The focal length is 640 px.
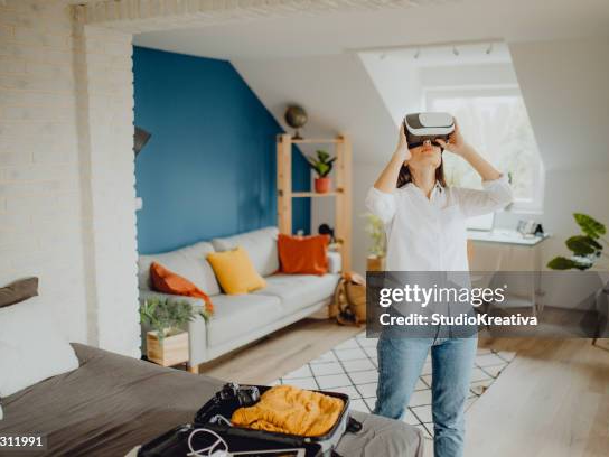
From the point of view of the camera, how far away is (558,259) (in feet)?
15.3

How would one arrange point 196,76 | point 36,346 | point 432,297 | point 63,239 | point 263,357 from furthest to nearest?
point 196,76
point 263,357
point 63,239
point 36,346
point 432,297

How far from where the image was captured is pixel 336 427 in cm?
201

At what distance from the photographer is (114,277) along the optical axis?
3400 millimetres

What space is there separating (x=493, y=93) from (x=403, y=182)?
12.5 ft

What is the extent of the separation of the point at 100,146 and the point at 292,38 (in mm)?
1815

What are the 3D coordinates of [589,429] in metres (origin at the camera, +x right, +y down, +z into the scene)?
(1.51, 1.06, 3.37)

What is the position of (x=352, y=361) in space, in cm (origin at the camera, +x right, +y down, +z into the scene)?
(33, 92, 441)

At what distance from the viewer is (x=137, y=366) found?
279 centimetres

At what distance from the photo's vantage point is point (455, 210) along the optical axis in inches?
89.7

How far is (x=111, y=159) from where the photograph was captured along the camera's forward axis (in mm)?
3314

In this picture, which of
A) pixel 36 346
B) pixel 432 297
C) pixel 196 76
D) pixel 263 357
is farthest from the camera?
pixel 196 76

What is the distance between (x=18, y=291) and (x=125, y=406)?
0.81 meters

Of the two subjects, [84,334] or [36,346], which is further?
[84,334]

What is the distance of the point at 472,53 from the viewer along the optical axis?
493cm

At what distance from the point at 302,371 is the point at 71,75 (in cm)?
230

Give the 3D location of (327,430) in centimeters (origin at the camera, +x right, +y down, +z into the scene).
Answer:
(7, 63, 198)

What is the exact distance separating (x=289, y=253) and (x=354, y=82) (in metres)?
1.55

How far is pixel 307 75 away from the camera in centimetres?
545

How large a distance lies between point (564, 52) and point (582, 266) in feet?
4.99

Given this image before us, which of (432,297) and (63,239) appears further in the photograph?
(63,239)

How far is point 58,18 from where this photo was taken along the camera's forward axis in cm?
308
